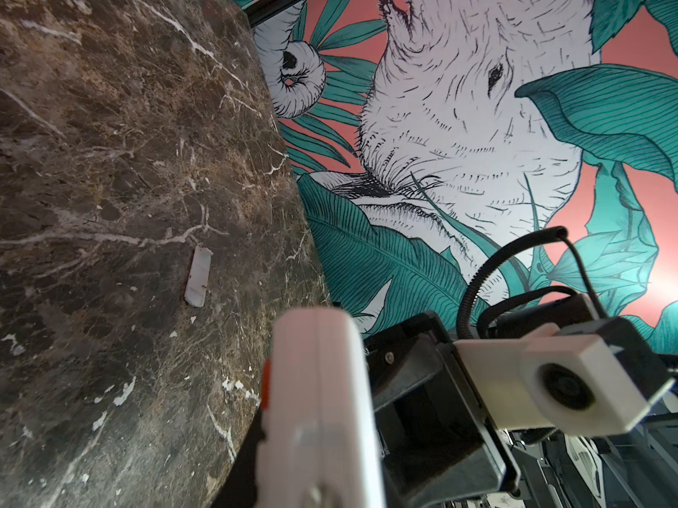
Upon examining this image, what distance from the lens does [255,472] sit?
0.198 feet

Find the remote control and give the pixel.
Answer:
(320,396)

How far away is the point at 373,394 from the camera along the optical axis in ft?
0.510

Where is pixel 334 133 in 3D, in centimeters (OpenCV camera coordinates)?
(-1.7, -28.6, 71.8)

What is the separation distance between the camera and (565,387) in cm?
14.7

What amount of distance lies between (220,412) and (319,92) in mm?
672

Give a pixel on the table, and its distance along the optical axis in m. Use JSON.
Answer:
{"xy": [60, 176], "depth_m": 0.176}

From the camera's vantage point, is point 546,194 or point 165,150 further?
point 546,194

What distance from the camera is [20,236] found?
0.149 m

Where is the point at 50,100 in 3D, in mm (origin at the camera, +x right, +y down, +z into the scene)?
(-208, -104, 178)

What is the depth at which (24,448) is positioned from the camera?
13.7 cm

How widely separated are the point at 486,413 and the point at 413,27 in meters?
0.719

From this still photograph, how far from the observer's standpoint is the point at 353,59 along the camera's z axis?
0.667 m

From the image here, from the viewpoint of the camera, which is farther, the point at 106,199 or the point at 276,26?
the point at 276,26

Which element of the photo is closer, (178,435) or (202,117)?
(178,435)

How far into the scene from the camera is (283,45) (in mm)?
674

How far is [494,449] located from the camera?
0.586 feet

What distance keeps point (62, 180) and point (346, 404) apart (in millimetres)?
248

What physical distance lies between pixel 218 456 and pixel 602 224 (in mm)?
846

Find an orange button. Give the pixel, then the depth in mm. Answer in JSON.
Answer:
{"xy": [266, 386], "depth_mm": 56}
